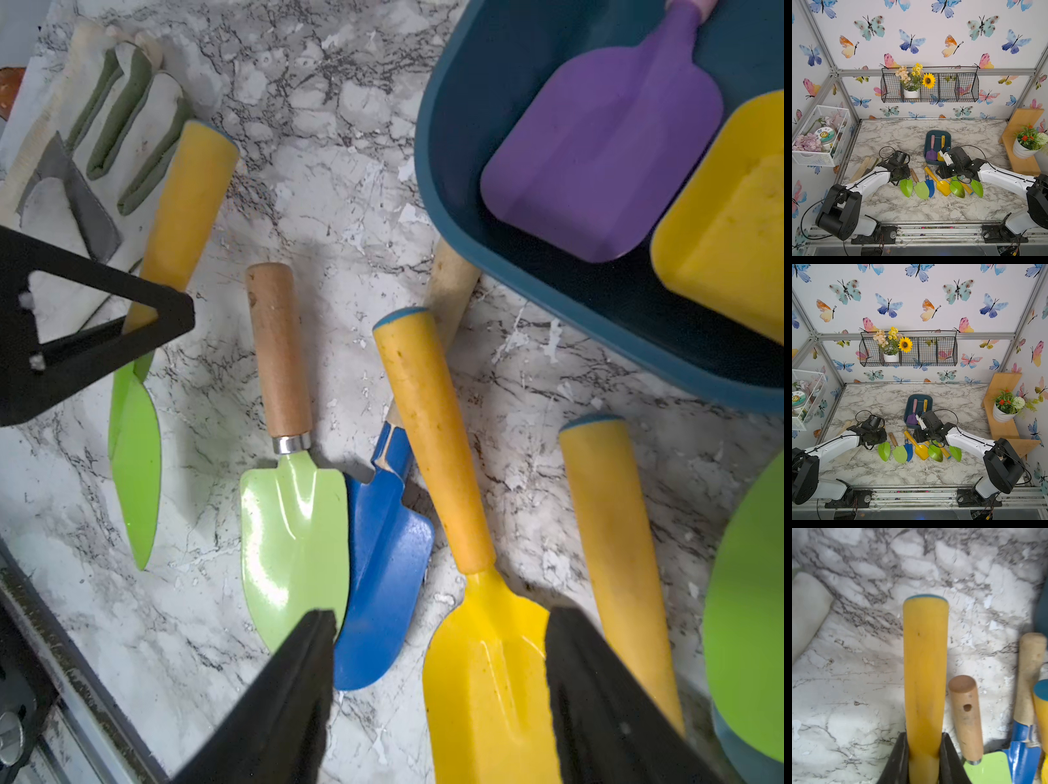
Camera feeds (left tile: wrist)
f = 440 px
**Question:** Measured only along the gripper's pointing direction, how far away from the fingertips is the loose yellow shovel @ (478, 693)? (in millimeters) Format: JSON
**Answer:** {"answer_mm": 49}

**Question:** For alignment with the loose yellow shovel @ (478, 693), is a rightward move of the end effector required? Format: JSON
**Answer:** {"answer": true}

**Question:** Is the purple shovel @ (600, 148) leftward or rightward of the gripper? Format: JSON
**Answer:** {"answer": "right"}

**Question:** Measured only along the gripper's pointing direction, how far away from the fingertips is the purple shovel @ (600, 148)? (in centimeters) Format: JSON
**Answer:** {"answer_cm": 14.1}

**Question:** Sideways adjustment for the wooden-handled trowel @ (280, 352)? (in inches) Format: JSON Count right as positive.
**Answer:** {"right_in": -2.9}

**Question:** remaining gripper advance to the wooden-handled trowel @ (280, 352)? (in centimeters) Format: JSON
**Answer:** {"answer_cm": 13.7}

